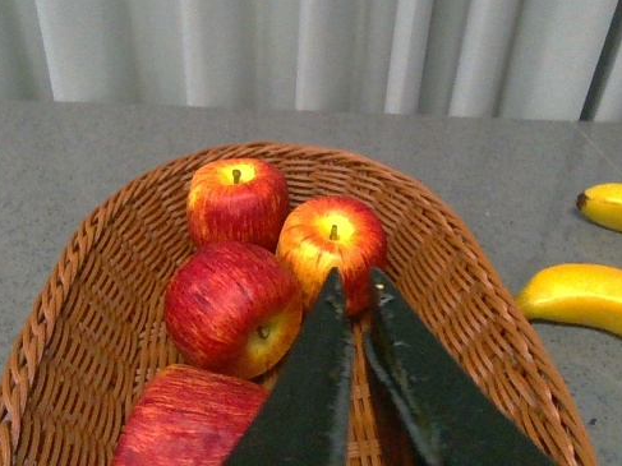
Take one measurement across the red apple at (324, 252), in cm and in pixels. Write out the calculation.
True size ≈ 6.3 cm
Endpoints: (277, 245), (384, 261)
Size in pixels = √((384 - 277)² + (261 - 245)²) = 108 px
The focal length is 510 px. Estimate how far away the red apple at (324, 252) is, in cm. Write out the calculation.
Distance from the camera = focal length · true size / size in pixels = 510 · 6.3 / 108 = 29.8 cm
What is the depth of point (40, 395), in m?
0.221
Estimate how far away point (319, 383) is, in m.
0.067
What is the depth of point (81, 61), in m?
0.598
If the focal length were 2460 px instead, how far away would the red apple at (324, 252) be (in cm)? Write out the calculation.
Distance from the camera = focal length · true size / size in pixels = 2460 · 6.3 / 108 = 143.5 cm
